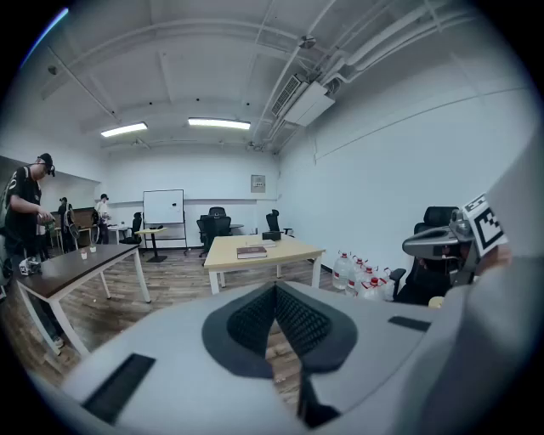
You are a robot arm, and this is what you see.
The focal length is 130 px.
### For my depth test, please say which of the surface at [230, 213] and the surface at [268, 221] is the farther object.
surface at [230, 213]

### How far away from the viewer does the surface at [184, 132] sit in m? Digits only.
2.56

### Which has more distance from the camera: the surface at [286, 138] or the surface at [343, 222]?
surface at [286, 138]

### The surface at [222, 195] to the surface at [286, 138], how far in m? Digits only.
2.46

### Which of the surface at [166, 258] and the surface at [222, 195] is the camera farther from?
surface at [222, 195]

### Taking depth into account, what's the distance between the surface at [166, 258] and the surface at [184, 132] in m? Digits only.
3.24

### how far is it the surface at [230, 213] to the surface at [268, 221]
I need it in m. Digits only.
1.31

